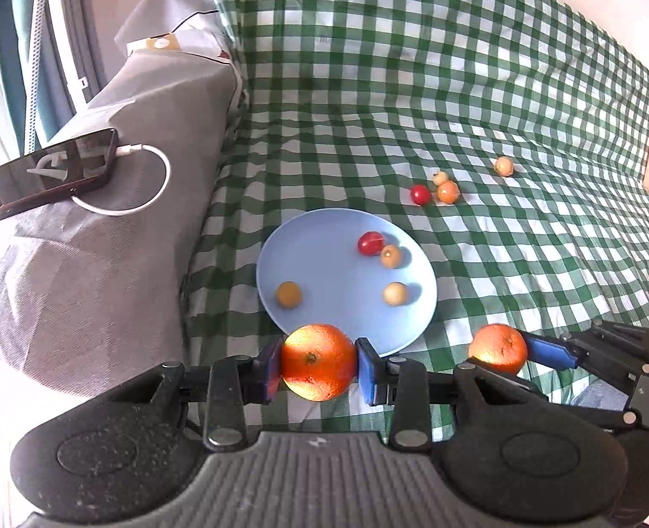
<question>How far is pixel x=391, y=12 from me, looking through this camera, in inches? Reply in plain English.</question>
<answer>Pixel x=391, y=12 appears at a camera distance of 18.3 inches.</answer>
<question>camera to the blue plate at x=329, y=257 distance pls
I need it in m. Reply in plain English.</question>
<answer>The camera sees the blue plate at x=329, y=257 at a depth of 0.357 metres.</answer>
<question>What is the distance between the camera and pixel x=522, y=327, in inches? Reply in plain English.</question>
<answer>The depth of pixel x=522, y=327 is 12.8 inches.</answer>
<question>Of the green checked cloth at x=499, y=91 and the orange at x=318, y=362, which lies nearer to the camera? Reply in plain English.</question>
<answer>In this photo, of the green checked cloth at x=499, y=91 and the orange at x=318, y=362, the one closer to the camera is the orange.</answer>
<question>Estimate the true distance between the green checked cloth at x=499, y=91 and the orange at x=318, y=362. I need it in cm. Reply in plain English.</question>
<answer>In the real scene, the green checked cloth at x=499, y=91 and the orange at x=318, y=362 are separated by 74.3 centimetres, point to point.</answer>
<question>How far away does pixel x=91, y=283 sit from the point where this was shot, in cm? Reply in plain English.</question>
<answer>The range from the camera to pixel x=91, y=283 is 16.6 centimetres.</answer>
